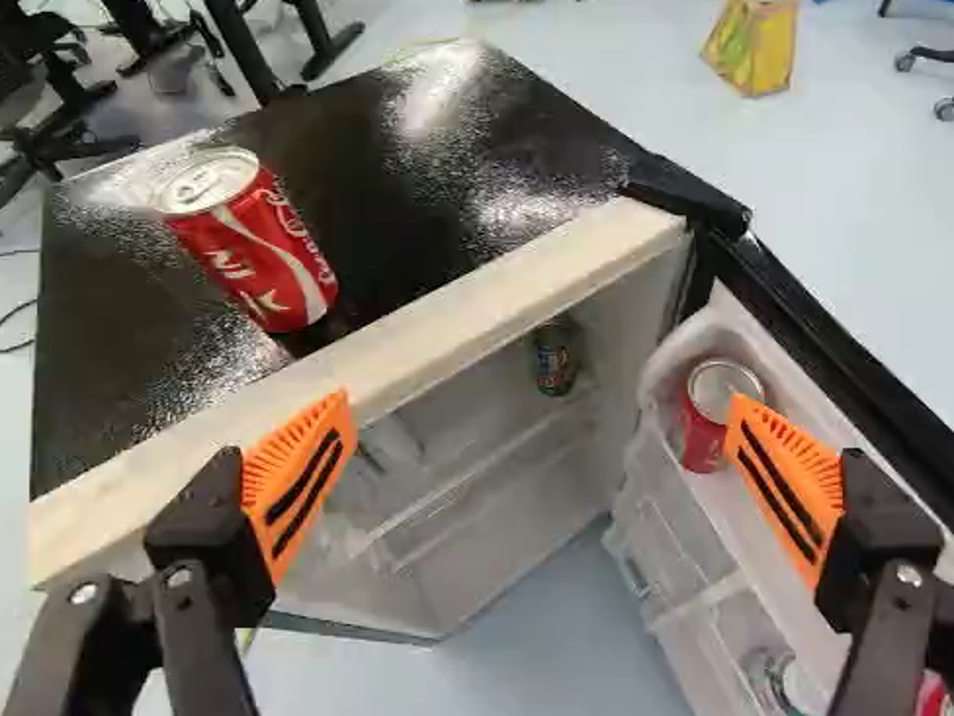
- Would the dark can seen at (x=558, y=341) have a smaller row number than the red can seen at (x=223, y=206) in an image array where row 0 is the top?
- no
- Which of the dark can seen at (x=558, y=341) or the red can seen at (x=223, y=206) would a ball rolled straight from the camera at constant speed take longer to hit, if aimed at each in turn?
- the dark can
- From the camera's perspective, is 'to the left of the dark can seen at (x=558, y=341)' a wrong description of where the red can seen at (x=223, y=206) is?
- no
- Would a stick that only spans the distance from the camera to the red can seen at (x=223, y=206) be long enough to touch the dark can seen at (x=558, y=341) from the camera?
- no
- After a quarter turn clockwise of the image, which of the red can seen at (x=223, y=206) or the dark can seen at (x=558, y=341) lies closer to the left edge?
- the dark can
